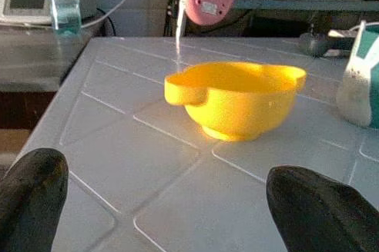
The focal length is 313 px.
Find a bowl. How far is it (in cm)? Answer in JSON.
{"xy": [238, 98], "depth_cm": 24.9}
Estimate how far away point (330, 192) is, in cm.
7.6
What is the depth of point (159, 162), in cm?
26.2
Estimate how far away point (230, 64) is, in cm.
33.2
